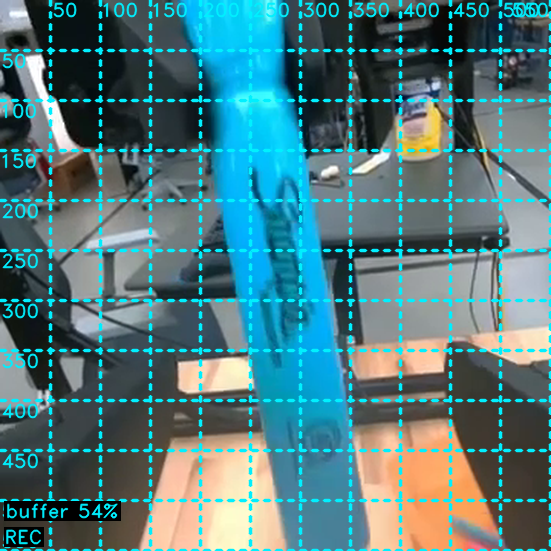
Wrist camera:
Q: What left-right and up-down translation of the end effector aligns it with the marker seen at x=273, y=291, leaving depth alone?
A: left 1.0 centimeters, up 2.3 centimeters
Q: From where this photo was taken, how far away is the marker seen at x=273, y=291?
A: 8.6 centimeters
